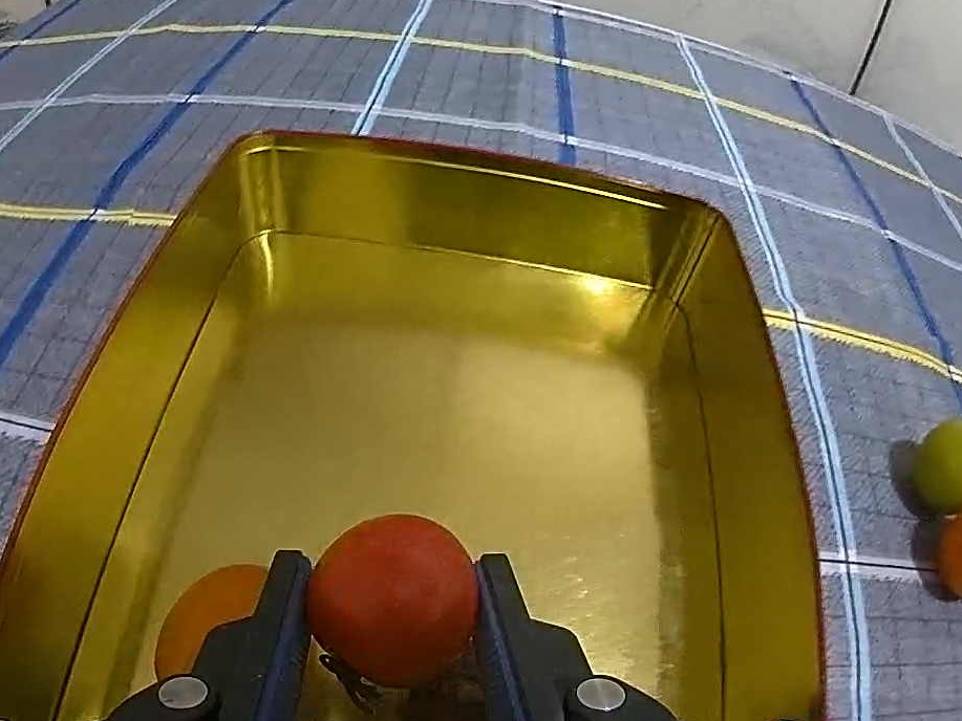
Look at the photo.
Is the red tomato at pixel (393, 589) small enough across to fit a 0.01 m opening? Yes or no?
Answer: no
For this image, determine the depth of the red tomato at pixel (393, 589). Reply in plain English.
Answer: Maybe 0.099 m.
